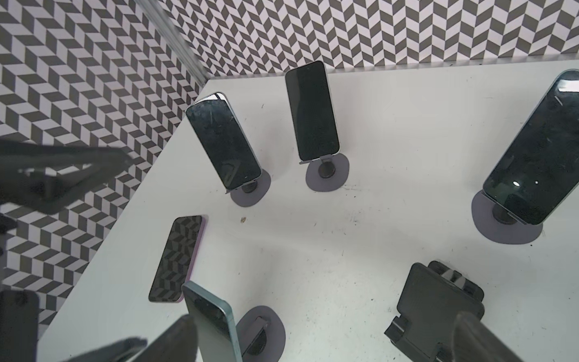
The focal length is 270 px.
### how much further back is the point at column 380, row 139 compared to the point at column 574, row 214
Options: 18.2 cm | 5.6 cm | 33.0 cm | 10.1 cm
18.2 cm

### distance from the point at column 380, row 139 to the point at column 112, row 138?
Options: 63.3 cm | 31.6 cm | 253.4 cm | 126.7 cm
63.3 cm

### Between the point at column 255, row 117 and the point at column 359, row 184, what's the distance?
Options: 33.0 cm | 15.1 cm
33.0 cm

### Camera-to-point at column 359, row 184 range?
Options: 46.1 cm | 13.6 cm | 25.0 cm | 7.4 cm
46.1 cm

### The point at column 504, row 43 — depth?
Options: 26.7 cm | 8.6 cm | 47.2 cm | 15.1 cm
47.2 cm

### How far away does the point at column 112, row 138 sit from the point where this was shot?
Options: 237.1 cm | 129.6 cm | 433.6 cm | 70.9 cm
70.9 cm

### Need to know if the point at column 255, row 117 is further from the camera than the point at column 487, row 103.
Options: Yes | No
Yes

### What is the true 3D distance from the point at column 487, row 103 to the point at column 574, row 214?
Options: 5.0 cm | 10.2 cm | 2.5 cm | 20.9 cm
20.9 cm

